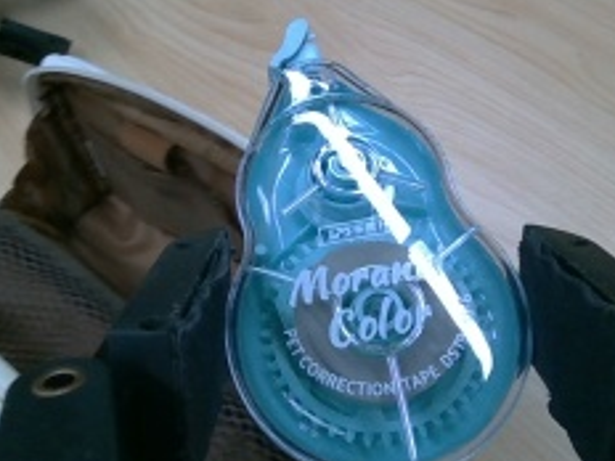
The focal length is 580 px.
- range the surface at column 372, row 168 to the teal correction tape dispenser at pixel column 375, row 306: 2 cm
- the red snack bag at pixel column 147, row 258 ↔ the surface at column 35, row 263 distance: No red snack bag in view
- the surface at column 115, row 380 depth estimate: 7 cm
- the surface at column 62, row 141 depth (from camera): 27 cm
